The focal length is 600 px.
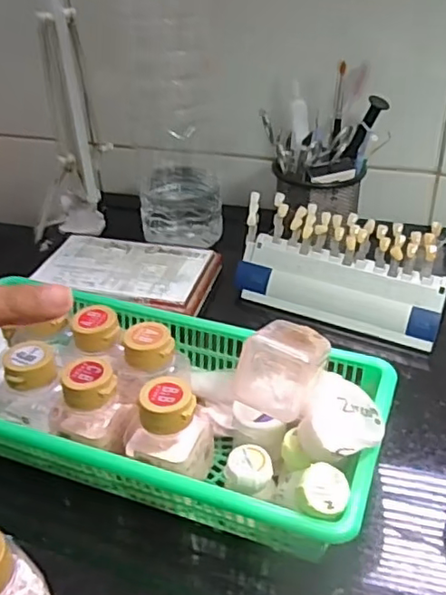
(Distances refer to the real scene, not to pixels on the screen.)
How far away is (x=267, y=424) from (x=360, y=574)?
92 millimetres

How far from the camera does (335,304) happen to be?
0.490 m

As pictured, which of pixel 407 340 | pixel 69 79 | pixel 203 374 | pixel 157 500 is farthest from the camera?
pixel 69 79

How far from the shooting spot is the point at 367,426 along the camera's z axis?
1.009 ft

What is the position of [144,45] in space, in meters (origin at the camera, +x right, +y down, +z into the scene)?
(-0.070, -0.226, 0.533)

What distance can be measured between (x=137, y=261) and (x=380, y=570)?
1.080ft

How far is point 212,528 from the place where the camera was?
1.145 ft

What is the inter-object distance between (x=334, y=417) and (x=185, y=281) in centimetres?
23.6

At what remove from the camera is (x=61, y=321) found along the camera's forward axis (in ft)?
1.316

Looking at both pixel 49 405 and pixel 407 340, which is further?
pixel 407 340

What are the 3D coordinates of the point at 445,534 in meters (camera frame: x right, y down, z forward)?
(0.126, 0.134, 0.333)

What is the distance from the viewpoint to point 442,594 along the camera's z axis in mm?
307

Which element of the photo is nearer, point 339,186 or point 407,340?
point 407,340

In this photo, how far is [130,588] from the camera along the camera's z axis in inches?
12.76

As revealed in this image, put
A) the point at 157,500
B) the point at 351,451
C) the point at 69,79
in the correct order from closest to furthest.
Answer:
the point at 351,451 < the point at 157,500 < the point at 69,79

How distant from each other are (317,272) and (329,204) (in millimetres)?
80

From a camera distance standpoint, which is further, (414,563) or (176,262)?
(176,262)

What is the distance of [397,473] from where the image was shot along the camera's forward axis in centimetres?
36.9

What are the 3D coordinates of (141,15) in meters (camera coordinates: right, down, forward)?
(-0.071, -0.247, 0.520)

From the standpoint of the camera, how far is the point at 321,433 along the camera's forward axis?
1.019 ft

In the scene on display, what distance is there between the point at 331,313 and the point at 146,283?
0.520ft

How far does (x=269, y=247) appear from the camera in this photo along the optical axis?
518 mm

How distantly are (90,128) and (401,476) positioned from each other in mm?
417
